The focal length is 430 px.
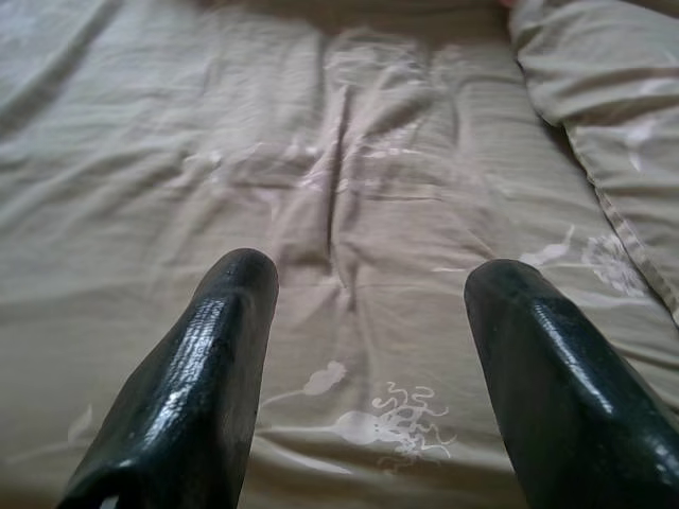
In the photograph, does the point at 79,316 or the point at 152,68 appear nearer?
the point at 79,316

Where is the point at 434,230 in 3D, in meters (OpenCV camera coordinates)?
(0.079, -0.021, 0.377)

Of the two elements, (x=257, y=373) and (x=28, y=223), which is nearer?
(x=257, y=373)

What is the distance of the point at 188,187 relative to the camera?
37.5 centimetres

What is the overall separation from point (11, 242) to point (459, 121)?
0.44 meters

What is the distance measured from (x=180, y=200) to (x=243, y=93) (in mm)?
169

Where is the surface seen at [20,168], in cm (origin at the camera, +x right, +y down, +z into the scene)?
(-28.2, -7.6, 37.0)

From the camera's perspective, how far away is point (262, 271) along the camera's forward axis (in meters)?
0.09

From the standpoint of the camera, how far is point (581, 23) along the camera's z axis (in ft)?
1.48

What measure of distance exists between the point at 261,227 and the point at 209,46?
30.0cm

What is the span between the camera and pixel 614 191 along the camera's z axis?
0.38 m

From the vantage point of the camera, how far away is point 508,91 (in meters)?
0.52

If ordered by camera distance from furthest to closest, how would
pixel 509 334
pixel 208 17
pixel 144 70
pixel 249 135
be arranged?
pixel 208 17 → pixel 144 70 → pixel 249 135 → pixel 509 334

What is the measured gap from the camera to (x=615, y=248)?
14.75 inches

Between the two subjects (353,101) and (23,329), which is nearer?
(23,329)

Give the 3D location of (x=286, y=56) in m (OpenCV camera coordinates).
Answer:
(-0.070, -0.243, 0.524)

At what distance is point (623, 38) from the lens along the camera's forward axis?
1.342 feet

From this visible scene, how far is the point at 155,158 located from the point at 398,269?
0.24 m

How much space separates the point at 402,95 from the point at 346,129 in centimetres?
9.7

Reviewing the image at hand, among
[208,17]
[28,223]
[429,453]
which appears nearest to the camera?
[429,453]

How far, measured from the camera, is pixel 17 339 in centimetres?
28.2

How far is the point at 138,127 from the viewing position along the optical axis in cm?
41.5

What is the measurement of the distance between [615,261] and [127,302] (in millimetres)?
395
